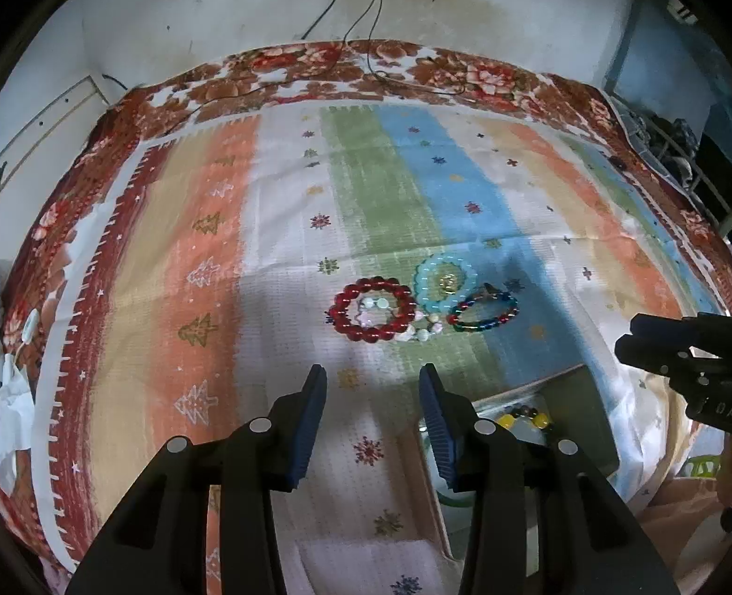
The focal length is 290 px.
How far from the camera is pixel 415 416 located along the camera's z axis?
0.690 feet

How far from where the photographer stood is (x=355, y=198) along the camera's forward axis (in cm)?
33.5

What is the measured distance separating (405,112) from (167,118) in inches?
22.95

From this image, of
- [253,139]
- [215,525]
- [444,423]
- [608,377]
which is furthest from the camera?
[253,139]

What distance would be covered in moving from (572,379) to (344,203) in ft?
0.983

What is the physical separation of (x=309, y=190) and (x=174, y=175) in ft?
0.821

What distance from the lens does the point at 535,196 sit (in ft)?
1.222

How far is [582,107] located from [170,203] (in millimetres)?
1329

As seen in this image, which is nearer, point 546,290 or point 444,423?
point 444,423

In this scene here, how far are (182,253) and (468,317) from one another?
0.314 meters

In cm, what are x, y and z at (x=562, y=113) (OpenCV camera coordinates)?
(69.6, -66.3, 68.6)

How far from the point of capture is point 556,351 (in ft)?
0.787

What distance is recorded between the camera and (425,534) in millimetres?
153

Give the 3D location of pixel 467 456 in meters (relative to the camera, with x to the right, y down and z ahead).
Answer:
(0.029, 0.045, 0.068)

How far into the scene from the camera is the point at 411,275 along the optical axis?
0.280m

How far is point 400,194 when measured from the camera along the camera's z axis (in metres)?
0.345

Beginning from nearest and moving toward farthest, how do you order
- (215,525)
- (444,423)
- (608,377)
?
(444,423), (215,525), (608,377)

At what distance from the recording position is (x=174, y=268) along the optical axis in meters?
0.266

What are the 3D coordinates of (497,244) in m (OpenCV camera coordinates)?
(0.155, -0.063, 0.311)

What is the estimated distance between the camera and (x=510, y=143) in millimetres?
472

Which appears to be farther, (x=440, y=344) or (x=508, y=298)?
(x=508, y=298)

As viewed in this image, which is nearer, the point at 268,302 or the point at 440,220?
the point at 268,302

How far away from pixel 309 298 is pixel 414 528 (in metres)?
0.213
